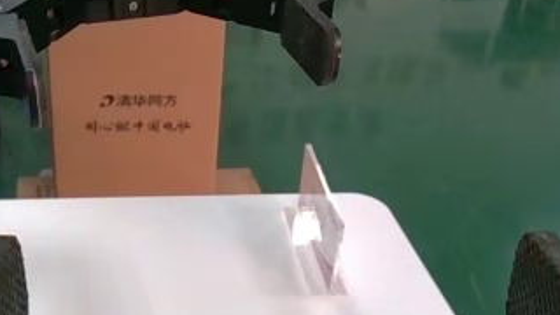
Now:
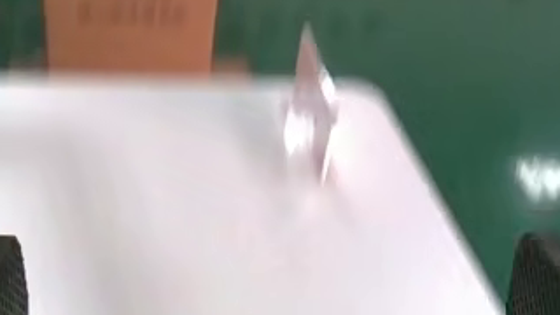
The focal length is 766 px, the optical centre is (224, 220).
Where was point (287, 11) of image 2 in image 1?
[289, 113]
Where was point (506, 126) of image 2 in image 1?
[510, 216]
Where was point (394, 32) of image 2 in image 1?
[395, 128]
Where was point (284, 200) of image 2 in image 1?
[291, 313]
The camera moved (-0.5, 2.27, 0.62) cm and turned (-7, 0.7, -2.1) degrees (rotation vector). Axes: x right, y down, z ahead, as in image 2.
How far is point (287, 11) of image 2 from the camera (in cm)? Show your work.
Match in image 1: (289, 113)
Lens distortion: small
Corrected for the turn = (289, 113) rotated by (7, -0.7, 2.1) degrees = (287, 18)
Disparity in y = 18 − 11 = 7 px, too small to triangulate
Depth ≈ 301.1 cm
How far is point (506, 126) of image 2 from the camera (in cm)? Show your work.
Match in image 1: (510, 216)
Lens distortion: small
Corrected for the turn = (510, 216) rotated by (7, -0.7, 2.1) degrees = (503, 133)
Disparity in y = 133 − 126 = 7 px, too small to triangulate
Depth ≈ 243.0 cm
